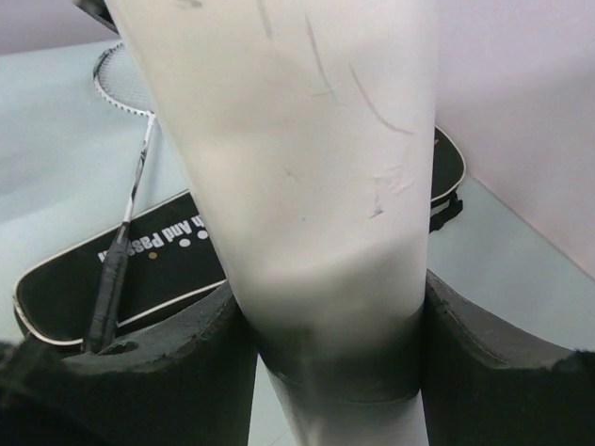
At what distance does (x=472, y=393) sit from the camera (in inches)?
2.89

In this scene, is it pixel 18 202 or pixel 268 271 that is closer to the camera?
pixel 268 271

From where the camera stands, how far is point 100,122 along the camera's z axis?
0.605 m

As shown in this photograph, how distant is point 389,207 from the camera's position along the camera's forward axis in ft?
0.247

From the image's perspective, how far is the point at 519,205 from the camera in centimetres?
69.9

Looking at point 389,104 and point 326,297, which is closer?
point 389,104

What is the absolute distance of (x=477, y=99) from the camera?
2.229 feet

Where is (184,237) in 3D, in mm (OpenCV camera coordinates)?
(-136, 18, 507)

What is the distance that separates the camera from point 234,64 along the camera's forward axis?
2.30 inches

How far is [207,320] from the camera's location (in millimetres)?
95

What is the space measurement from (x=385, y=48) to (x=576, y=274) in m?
0.741

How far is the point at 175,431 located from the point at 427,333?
6.7cm

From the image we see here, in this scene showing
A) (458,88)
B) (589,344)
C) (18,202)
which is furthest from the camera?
(458,88)

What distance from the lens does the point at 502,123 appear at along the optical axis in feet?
2.177

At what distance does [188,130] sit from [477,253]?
623 mm

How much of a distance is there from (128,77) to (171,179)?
22.3 centimetres

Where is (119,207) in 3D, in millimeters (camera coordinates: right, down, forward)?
(-219, -19, 526)

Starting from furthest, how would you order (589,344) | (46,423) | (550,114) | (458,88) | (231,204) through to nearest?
(458,88)
(550,114)
(589,344)
(231,204)
(46,423)

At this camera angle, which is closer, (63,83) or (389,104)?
(389,104)

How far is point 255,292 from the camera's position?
90mm

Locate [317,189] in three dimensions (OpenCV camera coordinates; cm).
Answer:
(0.4, -0.6, 7.0)

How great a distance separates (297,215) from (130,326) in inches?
16.00

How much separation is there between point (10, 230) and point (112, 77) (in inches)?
11.84
